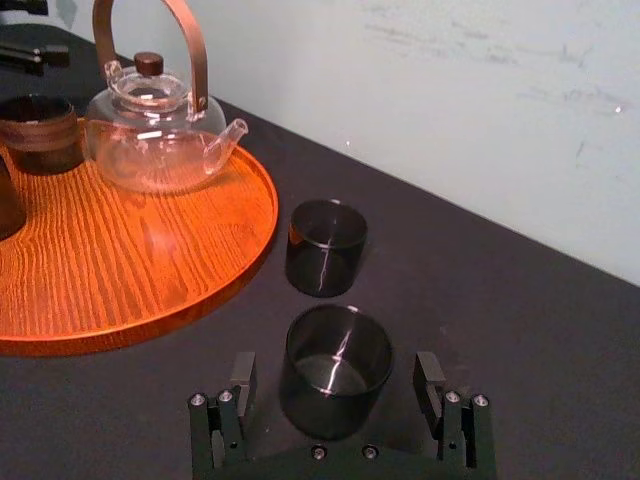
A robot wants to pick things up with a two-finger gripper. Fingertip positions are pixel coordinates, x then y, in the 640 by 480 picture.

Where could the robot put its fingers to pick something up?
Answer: [[269, 348], [399, 391]]

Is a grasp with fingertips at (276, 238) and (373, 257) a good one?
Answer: Yes

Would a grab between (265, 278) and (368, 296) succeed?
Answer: No

